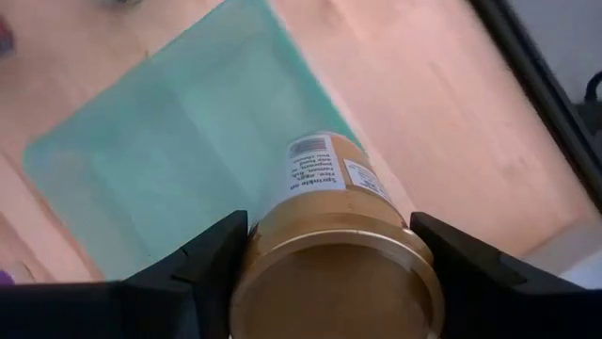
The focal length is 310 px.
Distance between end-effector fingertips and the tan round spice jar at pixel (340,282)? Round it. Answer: approx 3 cm
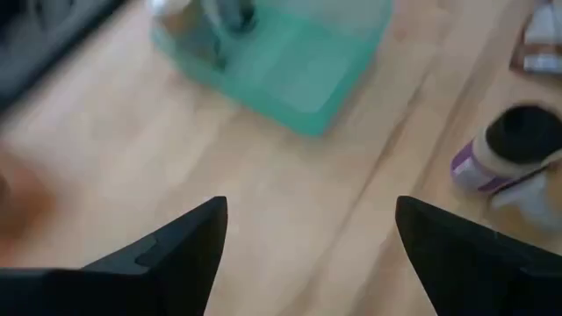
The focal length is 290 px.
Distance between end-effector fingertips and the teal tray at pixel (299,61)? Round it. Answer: approx 33 cm
